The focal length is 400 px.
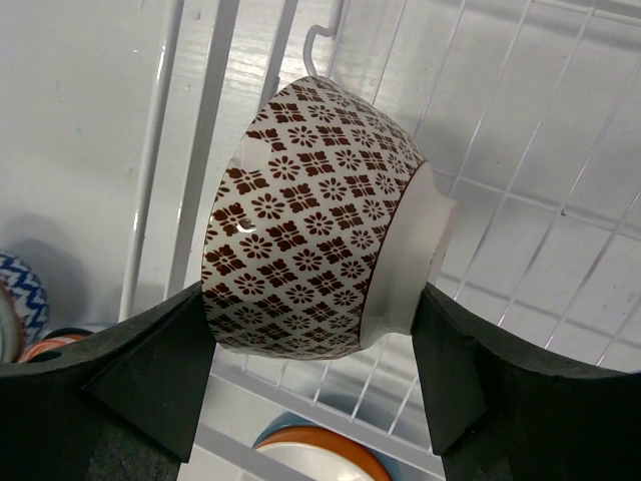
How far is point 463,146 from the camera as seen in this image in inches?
9.31

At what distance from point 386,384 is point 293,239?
0.221m

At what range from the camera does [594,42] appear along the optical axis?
0.205 m

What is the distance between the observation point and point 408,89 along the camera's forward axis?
0.236 meters

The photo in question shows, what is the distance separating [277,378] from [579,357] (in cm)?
21.7

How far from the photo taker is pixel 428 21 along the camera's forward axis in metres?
0.223

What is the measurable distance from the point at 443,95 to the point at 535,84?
1.95 inches

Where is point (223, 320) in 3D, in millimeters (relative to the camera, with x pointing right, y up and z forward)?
(-33, -25, 123)

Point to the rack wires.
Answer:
[578,178]

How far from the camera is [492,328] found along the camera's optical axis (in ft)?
0.317

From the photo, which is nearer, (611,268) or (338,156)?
(338,156)

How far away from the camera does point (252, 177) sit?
0.365ft

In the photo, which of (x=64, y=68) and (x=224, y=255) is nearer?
(x=224, y=255)

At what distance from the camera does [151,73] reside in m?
0.278

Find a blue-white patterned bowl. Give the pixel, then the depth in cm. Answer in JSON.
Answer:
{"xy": [18, 291], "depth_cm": 30.8}

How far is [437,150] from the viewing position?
0.790 feet

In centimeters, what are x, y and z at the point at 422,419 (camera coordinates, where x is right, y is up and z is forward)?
(7.1, -13.6, 29.5)

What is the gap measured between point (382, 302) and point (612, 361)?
0.688ft

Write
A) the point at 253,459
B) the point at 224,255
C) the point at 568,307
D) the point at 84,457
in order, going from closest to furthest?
the point at 84,457 → the point at 224,255 → the point at 253,459 → the point at 568,307
